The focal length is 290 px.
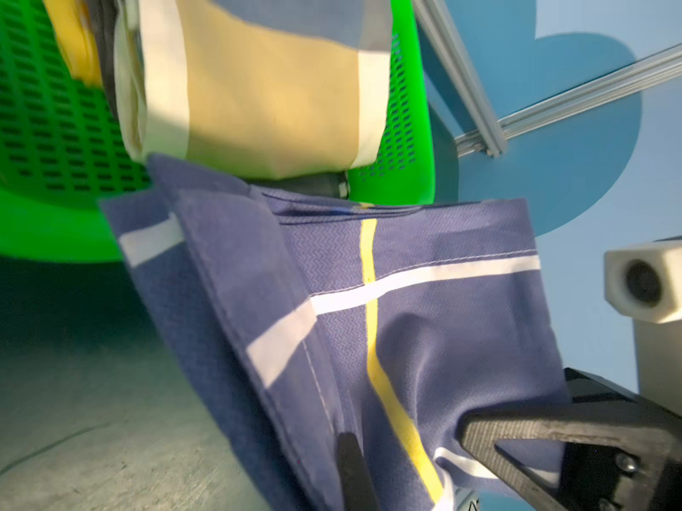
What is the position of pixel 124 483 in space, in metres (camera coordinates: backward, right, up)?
(-0.165, -0.129, -0.127)

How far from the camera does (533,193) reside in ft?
2.179

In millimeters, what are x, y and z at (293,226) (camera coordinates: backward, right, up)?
(-125, -21, 12)

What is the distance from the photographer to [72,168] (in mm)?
156

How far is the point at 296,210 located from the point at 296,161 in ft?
0.354

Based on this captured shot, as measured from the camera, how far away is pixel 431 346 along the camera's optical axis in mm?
151

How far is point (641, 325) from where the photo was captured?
0.143 m

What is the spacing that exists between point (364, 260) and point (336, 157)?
0.134 m

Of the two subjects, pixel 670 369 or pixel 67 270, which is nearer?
pixel 670 369

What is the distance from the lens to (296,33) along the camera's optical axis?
0.192 meters

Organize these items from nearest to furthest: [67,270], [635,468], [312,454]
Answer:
1. [312,454]
2. [635,468]
3. [67,270]

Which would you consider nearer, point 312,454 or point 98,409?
point 312,454

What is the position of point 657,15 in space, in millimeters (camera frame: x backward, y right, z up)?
(-489, 522, 371)

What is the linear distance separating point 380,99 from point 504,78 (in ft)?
1.681

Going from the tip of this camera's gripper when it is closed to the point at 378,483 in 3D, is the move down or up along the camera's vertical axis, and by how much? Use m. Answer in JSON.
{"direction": "down", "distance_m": 0.041}

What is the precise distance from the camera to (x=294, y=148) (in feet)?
0.709

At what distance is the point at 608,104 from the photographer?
594mm

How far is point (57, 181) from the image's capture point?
151mm

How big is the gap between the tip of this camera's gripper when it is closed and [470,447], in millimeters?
79

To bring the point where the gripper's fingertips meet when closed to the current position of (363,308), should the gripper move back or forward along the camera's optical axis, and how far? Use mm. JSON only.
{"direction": "forward", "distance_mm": 52}

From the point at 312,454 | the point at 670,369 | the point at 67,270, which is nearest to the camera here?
the point at 312,454

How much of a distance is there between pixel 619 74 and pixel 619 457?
2.468 feet

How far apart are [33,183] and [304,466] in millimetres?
184

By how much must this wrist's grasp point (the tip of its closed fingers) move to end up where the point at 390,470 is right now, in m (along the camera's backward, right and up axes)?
(-0.030, 0.023, -0.036)

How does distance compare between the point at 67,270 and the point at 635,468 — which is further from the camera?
the point at 67,270

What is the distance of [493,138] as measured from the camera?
2.216ft
